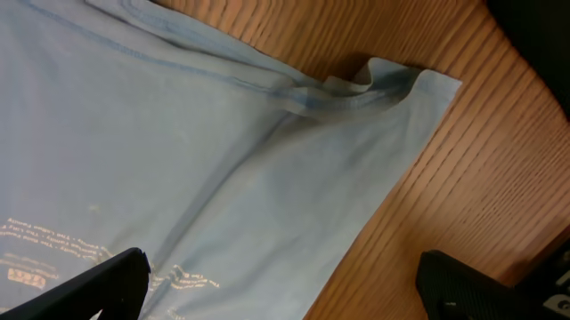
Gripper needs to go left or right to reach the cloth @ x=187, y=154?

left

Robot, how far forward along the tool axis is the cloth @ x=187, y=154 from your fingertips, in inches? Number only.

6.0

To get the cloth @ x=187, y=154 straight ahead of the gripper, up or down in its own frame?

down

